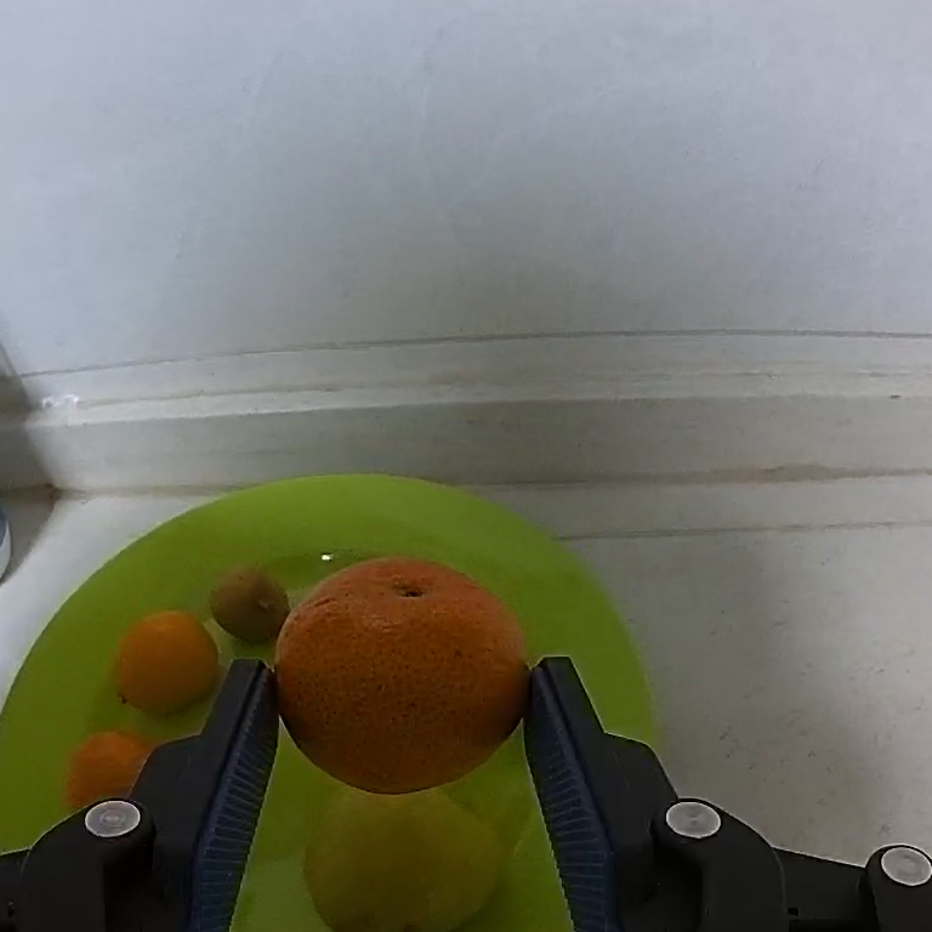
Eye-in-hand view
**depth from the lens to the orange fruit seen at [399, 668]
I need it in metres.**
0.108

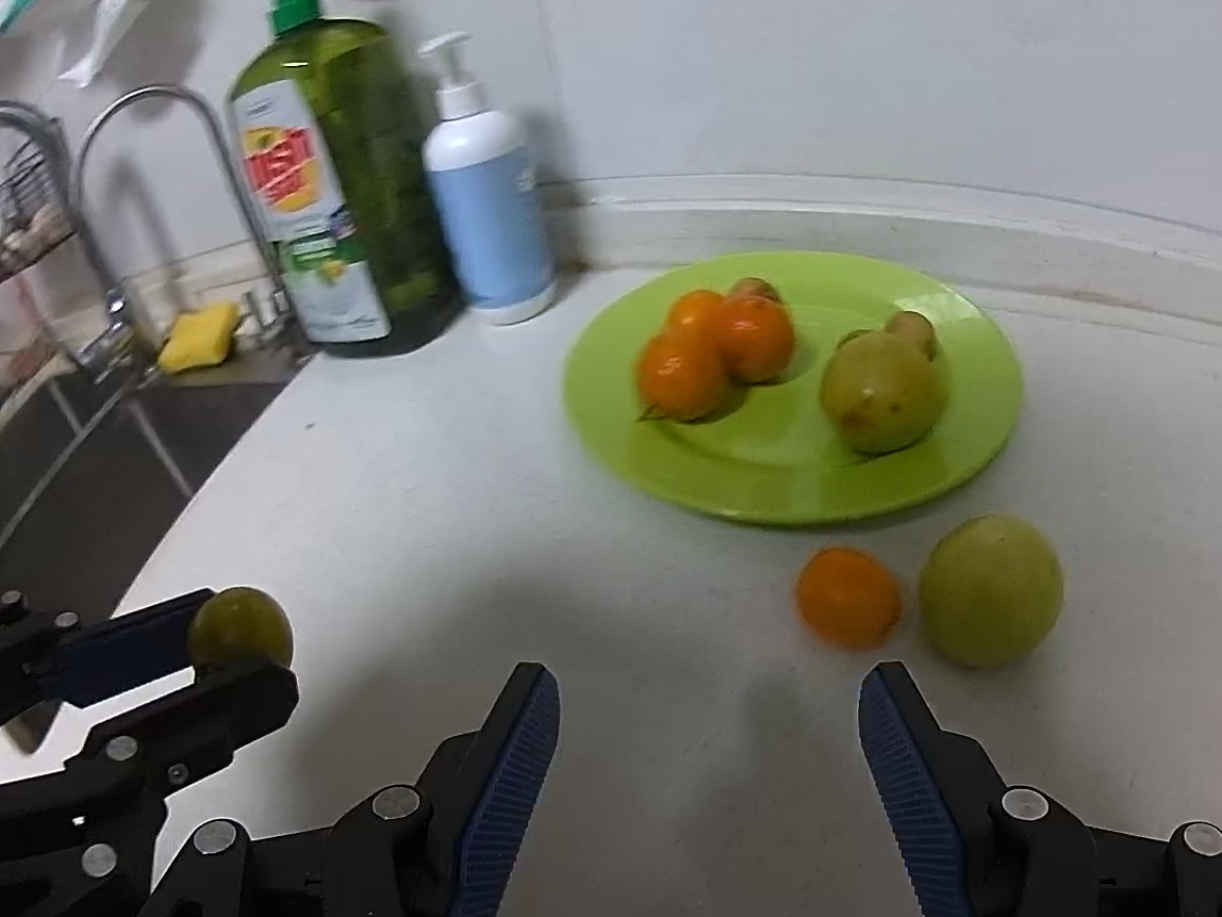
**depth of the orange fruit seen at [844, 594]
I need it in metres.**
0.206

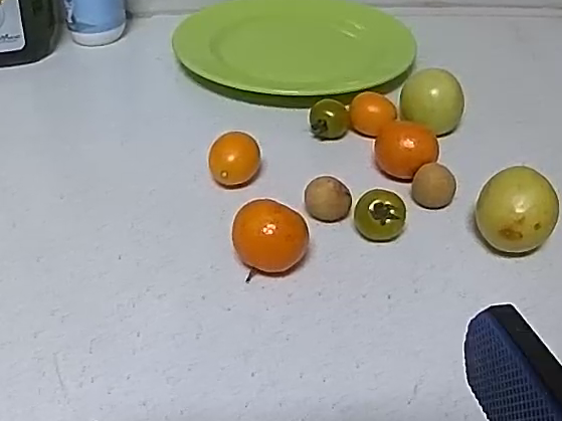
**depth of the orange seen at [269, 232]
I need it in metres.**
0.315

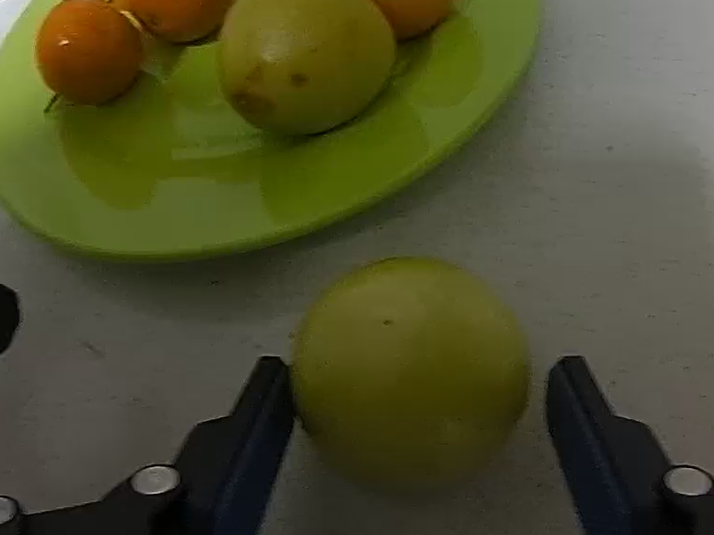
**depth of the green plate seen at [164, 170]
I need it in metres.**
0.169

